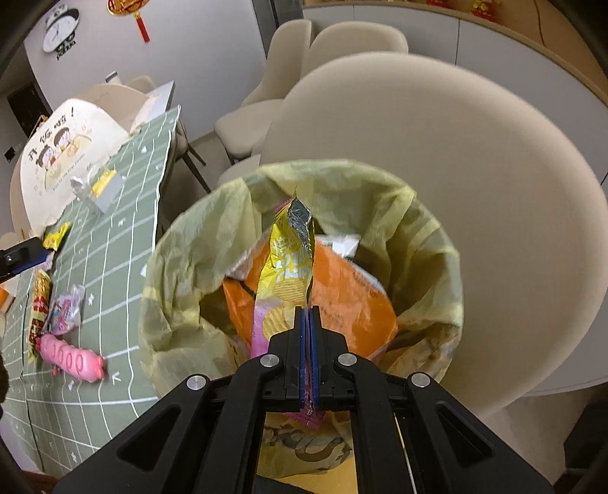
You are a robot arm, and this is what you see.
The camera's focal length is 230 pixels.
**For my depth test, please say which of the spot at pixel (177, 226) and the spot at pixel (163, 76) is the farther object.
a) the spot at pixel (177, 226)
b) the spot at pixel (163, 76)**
b

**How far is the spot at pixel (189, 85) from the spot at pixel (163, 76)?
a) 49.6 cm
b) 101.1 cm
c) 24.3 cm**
c

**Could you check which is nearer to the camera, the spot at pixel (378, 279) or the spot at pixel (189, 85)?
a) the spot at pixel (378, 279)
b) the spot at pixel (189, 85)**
a

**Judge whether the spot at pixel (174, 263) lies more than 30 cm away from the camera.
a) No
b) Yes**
a

